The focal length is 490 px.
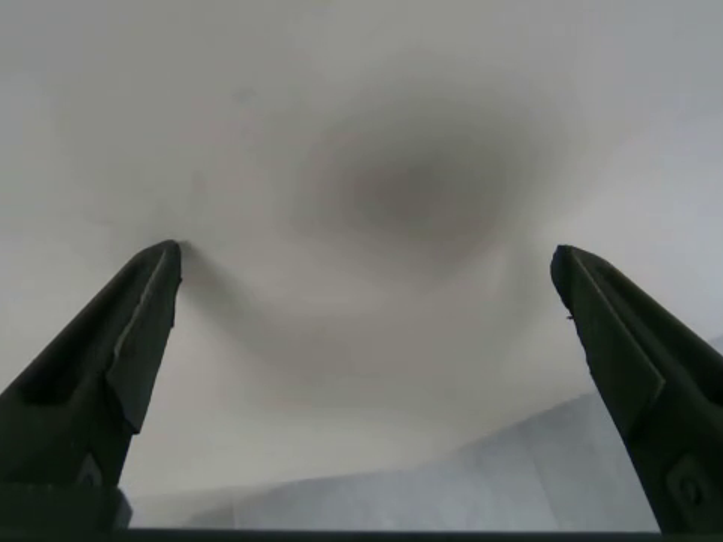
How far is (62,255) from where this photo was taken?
0.461ft

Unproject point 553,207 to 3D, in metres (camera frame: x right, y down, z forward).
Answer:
(0.076, -0.025, 0.199)

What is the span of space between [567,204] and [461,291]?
0.058 m

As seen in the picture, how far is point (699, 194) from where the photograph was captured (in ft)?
0.728

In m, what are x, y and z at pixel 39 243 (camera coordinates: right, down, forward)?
(-0.092, -0.008, 0.135)

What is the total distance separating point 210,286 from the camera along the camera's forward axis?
6.91 inches

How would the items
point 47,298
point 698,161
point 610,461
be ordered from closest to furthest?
point 47,298, point 698,161, point 610,461

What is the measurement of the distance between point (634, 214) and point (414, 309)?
10.4 cm

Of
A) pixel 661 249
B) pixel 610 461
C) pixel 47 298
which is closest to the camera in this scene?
pixel 47 298

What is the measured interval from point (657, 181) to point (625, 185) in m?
0.016

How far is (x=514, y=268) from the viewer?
0.225 m

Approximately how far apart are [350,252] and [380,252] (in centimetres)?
1.3

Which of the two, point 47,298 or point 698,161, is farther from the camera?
point 698,161

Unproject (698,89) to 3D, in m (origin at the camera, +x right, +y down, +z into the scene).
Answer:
(0.108, -0.059, 0.164)

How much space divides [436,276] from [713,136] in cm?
11.4

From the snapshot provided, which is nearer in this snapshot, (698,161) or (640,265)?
(698,161)

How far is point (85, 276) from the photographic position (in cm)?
15.0

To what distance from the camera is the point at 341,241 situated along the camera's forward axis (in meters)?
0.173

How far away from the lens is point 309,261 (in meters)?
0.181

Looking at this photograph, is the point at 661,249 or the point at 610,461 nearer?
the point at 661,249

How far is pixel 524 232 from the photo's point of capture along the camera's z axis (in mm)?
207

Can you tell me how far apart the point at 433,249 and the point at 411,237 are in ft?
0.052

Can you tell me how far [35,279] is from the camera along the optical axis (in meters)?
0.145
